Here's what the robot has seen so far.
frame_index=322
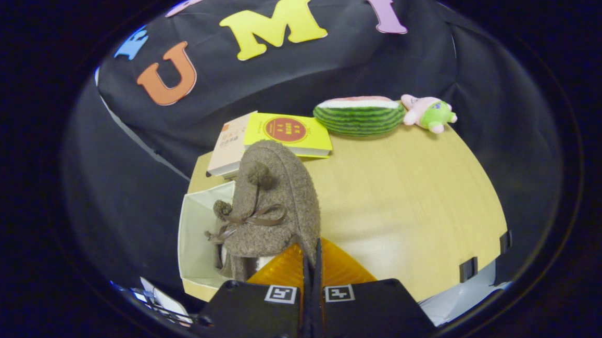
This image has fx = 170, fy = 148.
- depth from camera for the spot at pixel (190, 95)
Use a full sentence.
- The spot at pixel (190, 95) is at a depth of 54.9 cm.
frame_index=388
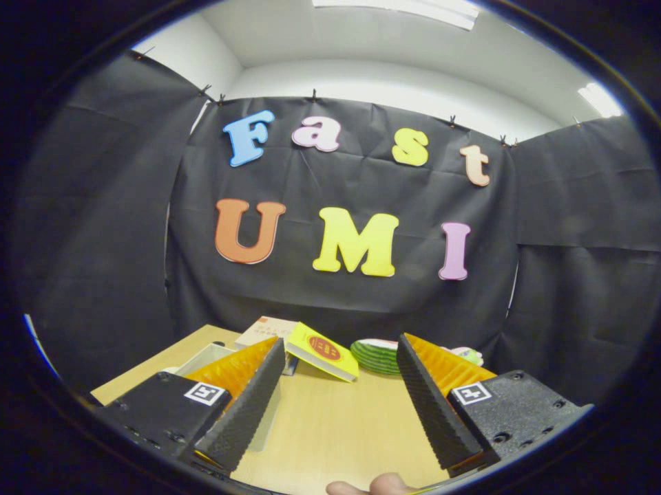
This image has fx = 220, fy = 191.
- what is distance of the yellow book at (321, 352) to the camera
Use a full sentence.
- The yellow book at (321, 352) appears at a camera distance of 62.9 cm.
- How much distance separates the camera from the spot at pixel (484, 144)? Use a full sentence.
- The z-distance from the camera to the spot at pixel (484, 144) is 88.5 cm.
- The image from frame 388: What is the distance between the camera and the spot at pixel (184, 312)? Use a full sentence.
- The z-distance from the camera to the spot at pixel (184, 312) is 91.0 cm.
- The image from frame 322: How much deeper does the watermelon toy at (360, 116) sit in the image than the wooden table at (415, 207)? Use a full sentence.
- With the wooden table at (415, 207) set to zero depth, the watermelon toy at (360, 116) sits at 10.4 cm.
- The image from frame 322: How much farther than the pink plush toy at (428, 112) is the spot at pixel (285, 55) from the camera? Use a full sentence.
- How much farther the spot at pixel (285, 55) is than the pink plush toy at (428, 112) from the camera: 11.8 cm.
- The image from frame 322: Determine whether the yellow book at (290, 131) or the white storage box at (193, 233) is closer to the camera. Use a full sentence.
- Comparing how far the yellow book at (290, 131) and the white storage box at (193, 233) are from the camera, the nearer is the white storage box.
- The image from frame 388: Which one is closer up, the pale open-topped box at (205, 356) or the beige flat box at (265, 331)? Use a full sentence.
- Of the pale open-topped box at (205, 356) and the beige flat box at (265, 331), the one in front from the camera's view is the pale open-topped box.
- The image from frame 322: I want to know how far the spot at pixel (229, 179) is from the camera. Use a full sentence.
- Looking through the camera, the spot at pixel (229, 179) is about 55.9 cm away.
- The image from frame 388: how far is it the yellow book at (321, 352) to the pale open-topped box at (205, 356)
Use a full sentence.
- The vector from the yellow book at (321, 352) to the pale open-topped box at (205, 356) has a length of 36.6 cm.
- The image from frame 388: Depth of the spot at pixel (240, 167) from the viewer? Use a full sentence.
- From where the picture was taken, the spot at pixel (240, 167) is about 94.1 cm away.
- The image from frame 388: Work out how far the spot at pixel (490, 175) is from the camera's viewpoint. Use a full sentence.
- The range from the camera to the spot at pixel (490, 175) is 87.0 cm.
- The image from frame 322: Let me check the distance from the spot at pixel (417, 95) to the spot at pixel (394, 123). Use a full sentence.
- The vector from the spot at pixel (417, 95) to the spot at pixel (394, 123) has a length of 44.5 cm.
